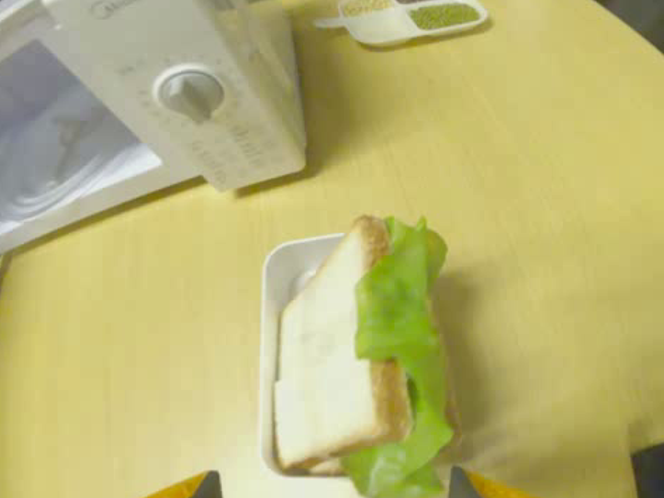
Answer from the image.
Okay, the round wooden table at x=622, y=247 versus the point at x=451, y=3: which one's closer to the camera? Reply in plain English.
Of the point at x=451, y=3 and the round wooden table at x=622, y=247, the one nearer the lens is the round wooden table at x=622, y=247.
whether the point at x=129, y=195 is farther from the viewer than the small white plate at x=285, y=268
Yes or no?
Yes
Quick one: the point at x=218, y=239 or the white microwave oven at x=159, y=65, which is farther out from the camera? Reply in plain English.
Measured from the camera, the farther of the white microwave oven at x=159, y=65 and the point at x=218, y=239 is the point at x=218, y=239.
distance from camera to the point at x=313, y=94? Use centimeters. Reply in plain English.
Relative to the camera, the point at x=313, y=94 sits at a depth of 43.7 centimetres.
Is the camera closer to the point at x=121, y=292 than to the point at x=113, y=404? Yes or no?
No
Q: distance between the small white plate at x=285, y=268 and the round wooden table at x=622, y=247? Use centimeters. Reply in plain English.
The estimated distance from the round wooden table at x=622, y=247 to the small white plate at x=285, y=268 is 24.3 centimetres.
